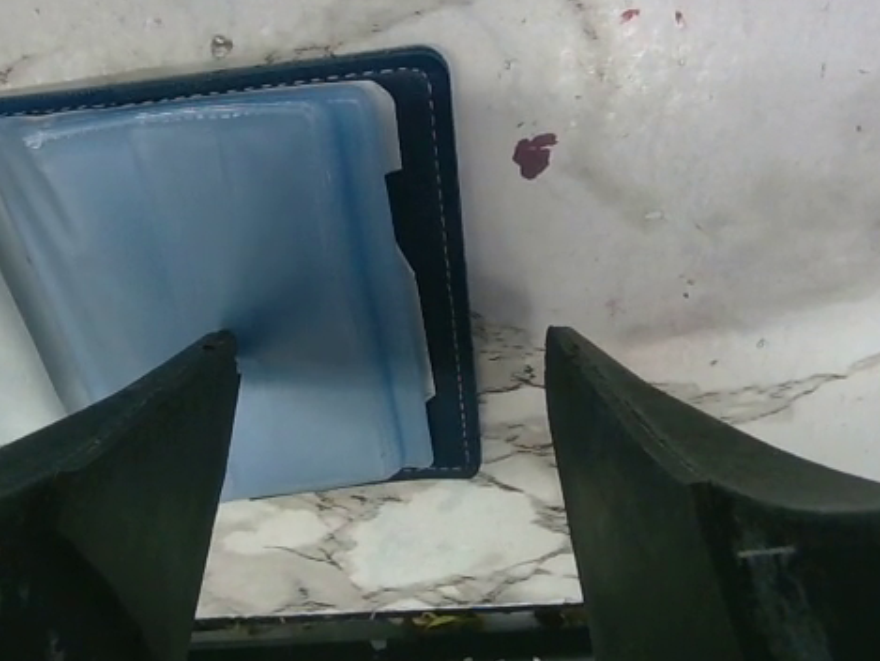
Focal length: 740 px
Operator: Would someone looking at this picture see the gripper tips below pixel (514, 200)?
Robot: yes
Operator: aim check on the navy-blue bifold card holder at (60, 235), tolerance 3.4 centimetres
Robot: no
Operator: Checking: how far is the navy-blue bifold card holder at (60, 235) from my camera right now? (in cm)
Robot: approx. 14.4 centimetres
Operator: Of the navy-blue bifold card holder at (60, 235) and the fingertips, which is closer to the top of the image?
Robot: the navy-blue bifold card holder at (60, 235)
